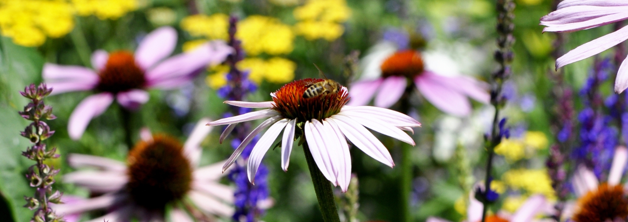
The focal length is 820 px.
Q: Would you say the coneflower petal at column 383, row 128 lies more than 40 cm from where the camera is?
[a] No
[b] Yes
A: a
Q: Could you figure out which of the pink coneflower at column 319, row 129 and the yellow flower cluster at column 256, row 71 is farther away?
[a] the pink coneflower
[b] the yellow flower cluster
A: b
Q: Depth reading at the flower disc at column 308, row 105?
[a] 16.9 cm
[b] 32.5 cm
[c] 8.8 cm
[d] 62.6 cm
A: b
Q: Now find how far the yellow flower cluster at column 256, row 71 is from the coneflower petal at column 383, row 128.
[a] 8.2 cm
[b] 12.9 cm
[c] 20.3 cm
[d] 31.9 cm
A: d
Q: How much distance separates the camera from the surface at column 142, row 185?
[a] 44.3 cm
[b] 66.1 cm
[c] 98.5 cm
A: a
Q: For this image, is the surface at column 403, row 65 less than 68 cm away from the camera?
[a] Yes
[b] No
A: a
